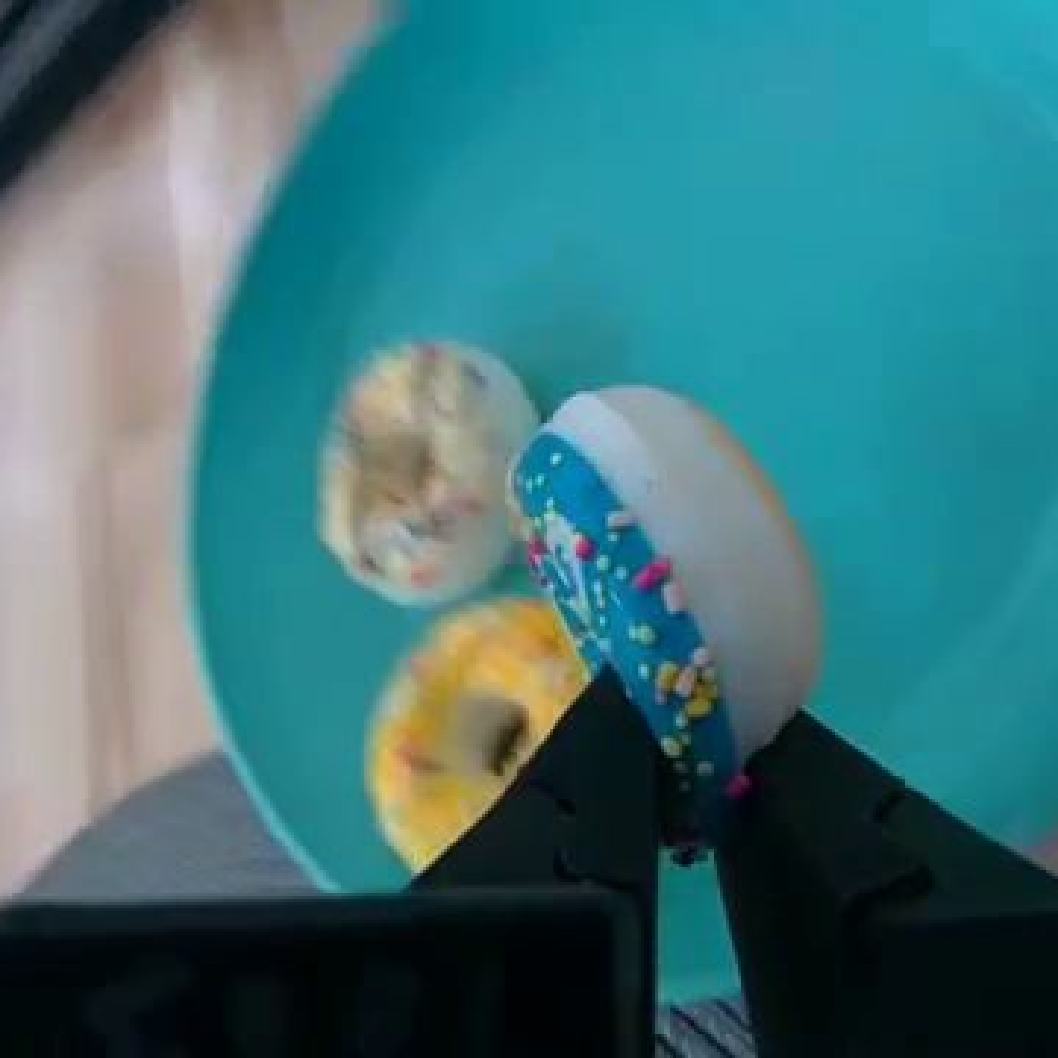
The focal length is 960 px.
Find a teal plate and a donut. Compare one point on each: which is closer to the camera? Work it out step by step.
Teal plate: pixel (924, 224), depth ≈ 14.5 cm
Donut: pixel (433, 421), depth ≈ 17.0 cm
Comparison: 14.5 < 17.0
Closer: teal plate
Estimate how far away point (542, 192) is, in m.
0.193
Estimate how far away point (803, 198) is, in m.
0.159
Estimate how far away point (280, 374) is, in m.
0.210
